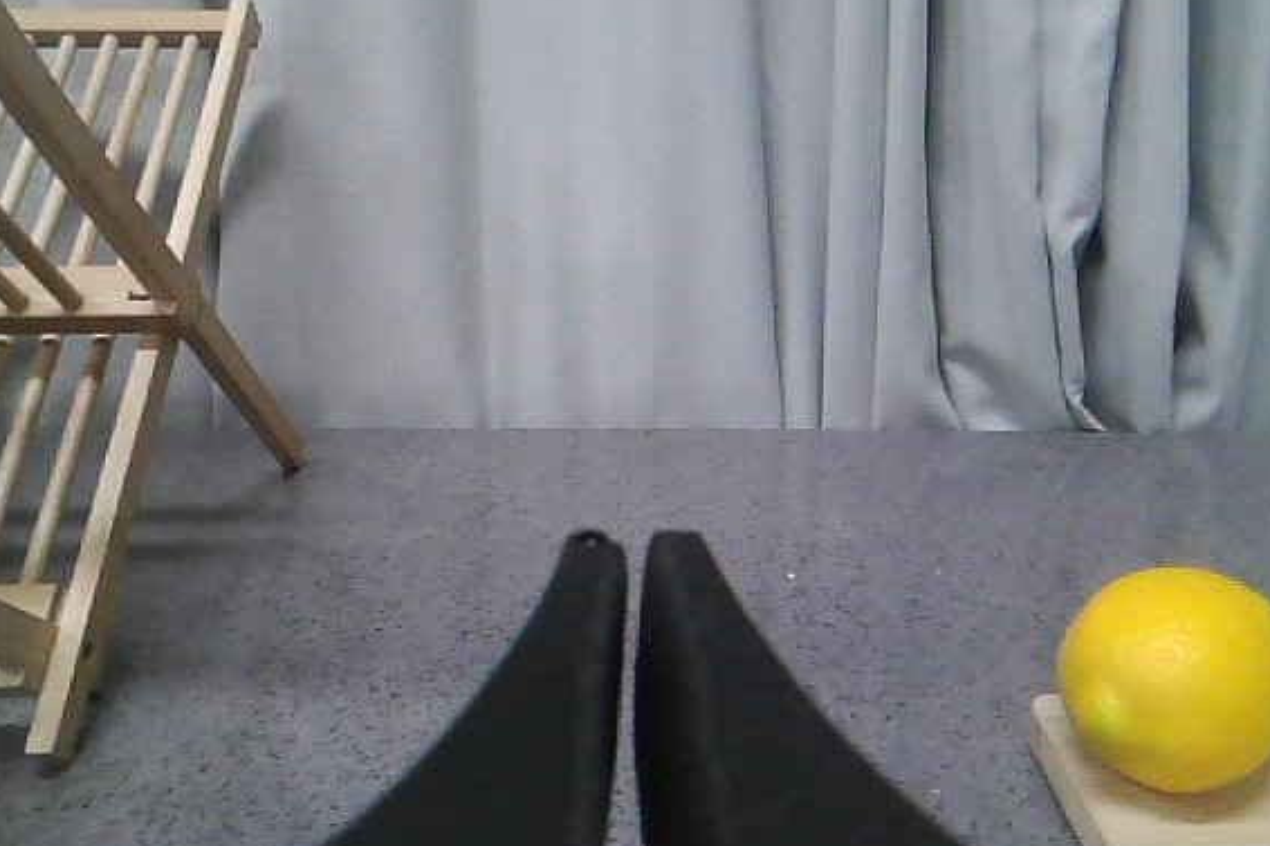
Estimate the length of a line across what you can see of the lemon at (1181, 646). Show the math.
Real size ≈ 7.0 cm
Edges: (1181, 566), (1181, 791)
Size in the image = 791 − 566 = 225 px
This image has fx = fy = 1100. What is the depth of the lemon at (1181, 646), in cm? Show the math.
Distance from the camera = focal length × real size / size in the image = 1100 × 7.0 / 225 = 34.2 cm
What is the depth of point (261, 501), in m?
0.625
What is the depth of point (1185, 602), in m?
0.356
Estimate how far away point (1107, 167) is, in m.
0.684
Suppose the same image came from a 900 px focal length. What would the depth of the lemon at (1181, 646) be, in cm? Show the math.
Distance from the camera = focal length × real size / size in the image = 900 × 7.0 / 225 = 28.0 cm
